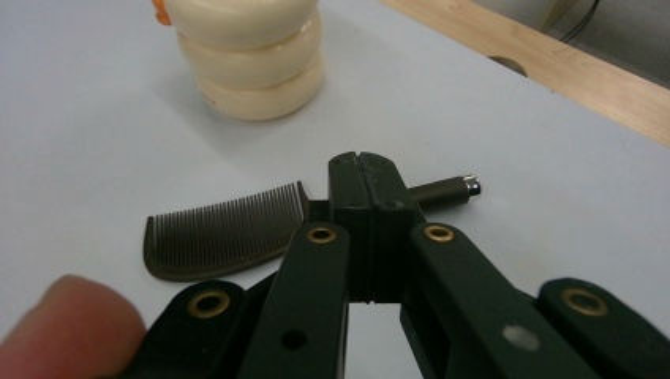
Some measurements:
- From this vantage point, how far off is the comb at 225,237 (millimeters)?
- about 220mm
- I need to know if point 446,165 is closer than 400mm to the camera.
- yep
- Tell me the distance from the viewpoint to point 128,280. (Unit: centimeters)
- about 20.9cm
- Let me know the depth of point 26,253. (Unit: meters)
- about 0.217m
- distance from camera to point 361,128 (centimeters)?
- about 27.2cm
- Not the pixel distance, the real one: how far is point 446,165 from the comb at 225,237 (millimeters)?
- about 164mm
